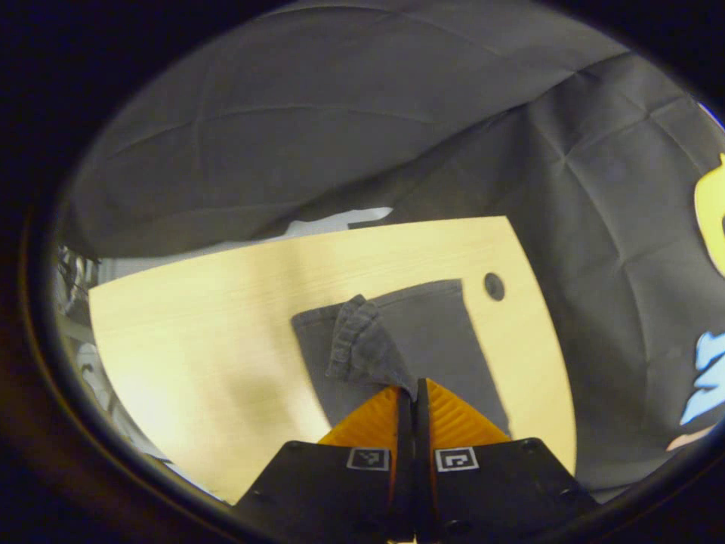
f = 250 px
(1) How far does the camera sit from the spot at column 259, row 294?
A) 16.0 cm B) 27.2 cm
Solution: B
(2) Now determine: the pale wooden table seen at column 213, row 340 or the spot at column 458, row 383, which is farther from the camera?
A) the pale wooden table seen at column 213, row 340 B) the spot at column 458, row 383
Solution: B
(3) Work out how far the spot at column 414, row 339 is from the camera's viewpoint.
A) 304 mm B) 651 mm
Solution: A
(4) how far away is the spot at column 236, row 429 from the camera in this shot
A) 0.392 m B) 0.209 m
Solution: B
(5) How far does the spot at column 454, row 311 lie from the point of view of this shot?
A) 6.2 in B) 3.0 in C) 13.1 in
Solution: C
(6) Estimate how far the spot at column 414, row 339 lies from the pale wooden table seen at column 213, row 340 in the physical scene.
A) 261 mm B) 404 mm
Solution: A
